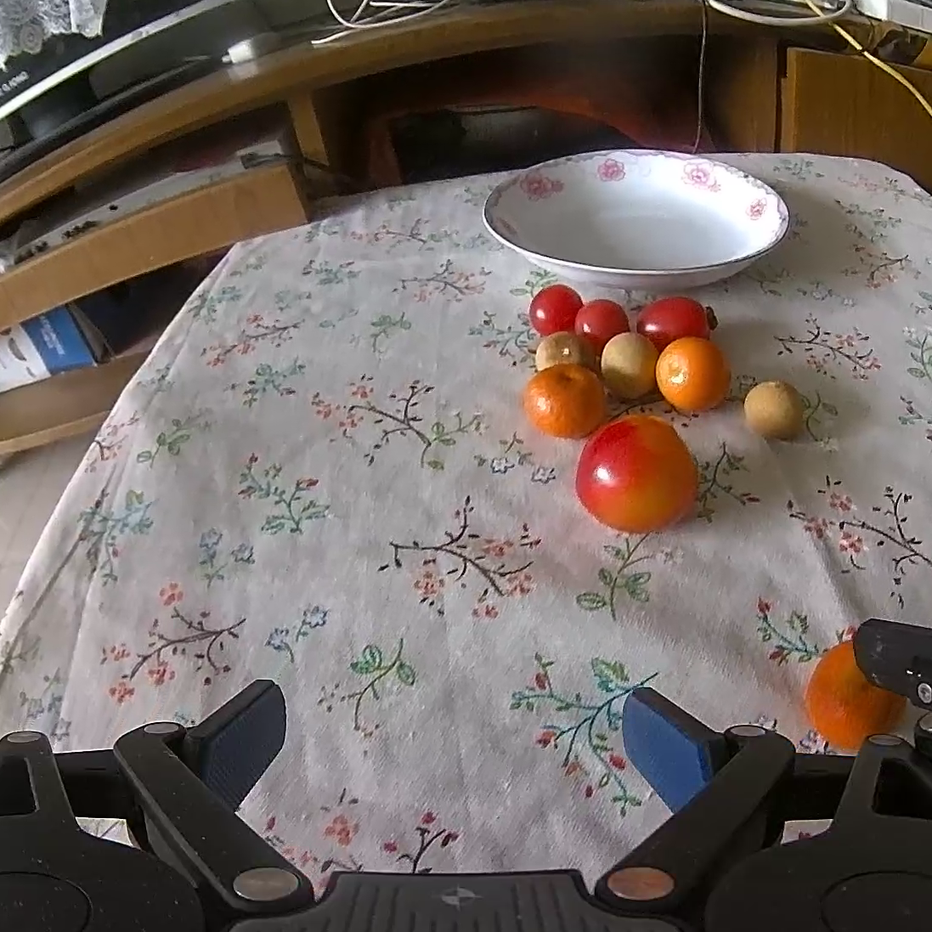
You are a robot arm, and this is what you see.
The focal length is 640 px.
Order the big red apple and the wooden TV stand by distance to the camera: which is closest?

the big red apple

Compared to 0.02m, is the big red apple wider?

yes

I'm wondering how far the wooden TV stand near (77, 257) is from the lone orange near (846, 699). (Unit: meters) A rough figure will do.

0.64m

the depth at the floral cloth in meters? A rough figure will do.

0.25m

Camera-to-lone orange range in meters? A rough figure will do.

0.16m

